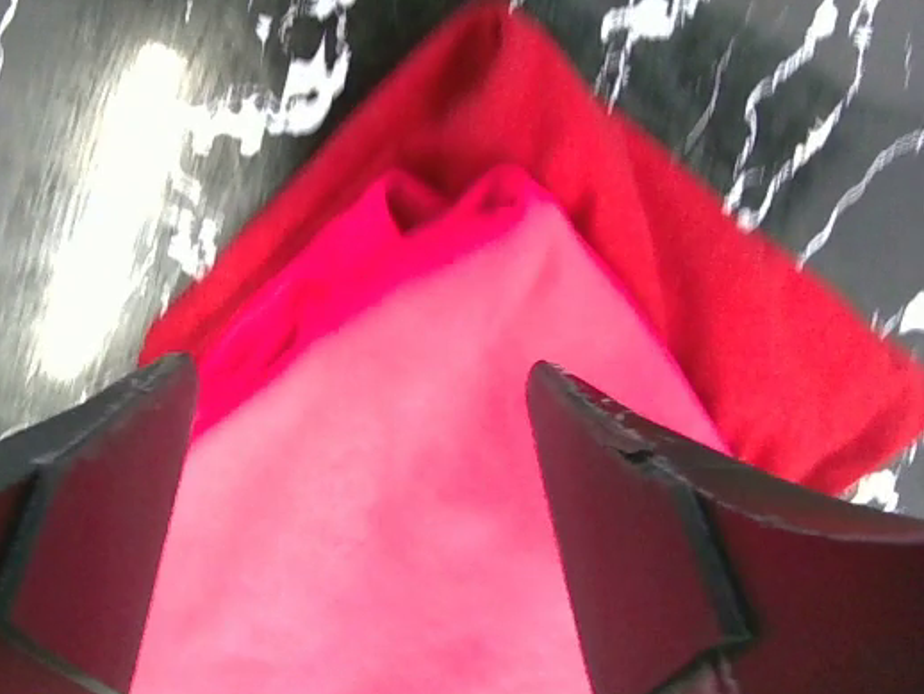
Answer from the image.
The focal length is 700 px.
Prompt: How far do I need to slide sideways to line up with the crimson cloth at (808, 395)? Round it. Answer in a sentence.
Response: The TCP must translate sideways to align with the crimson cloth at (808, 395), by 15 centimetres to the right.

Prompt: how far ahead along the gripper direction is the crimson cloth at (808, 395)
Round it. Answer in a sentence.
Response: The fingertips would draw level with the crimson cloth at (808, 395) after a forward move of 5 centimetres.

